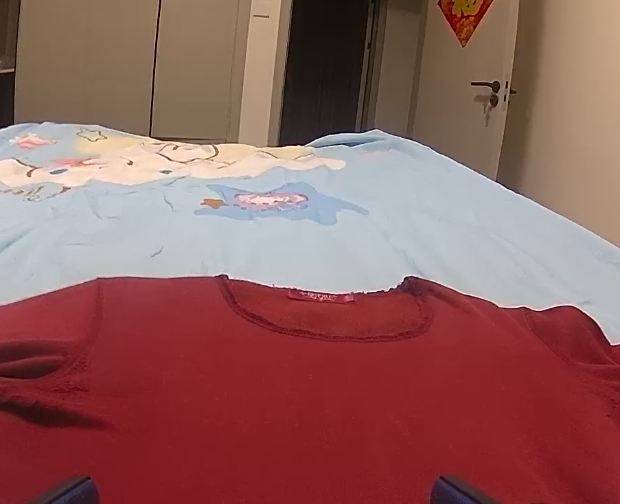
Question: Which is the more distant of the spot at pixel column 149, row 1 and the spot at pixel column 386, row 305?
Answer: I'd go with the spot at pixel column 149, row 1.

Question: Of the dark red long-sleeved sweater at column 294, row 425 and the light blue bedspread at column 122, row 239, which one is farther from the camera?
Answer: the light blue bedspread

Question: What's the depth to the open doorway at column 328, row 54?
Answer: Approximately 423.0 cm.

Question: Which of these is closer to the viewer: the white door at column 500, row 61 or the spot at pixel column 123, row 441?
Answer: The spot at pixel column 123, row 441.

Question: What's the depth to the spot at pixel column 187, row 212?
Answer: Looks like 71.0 cm.

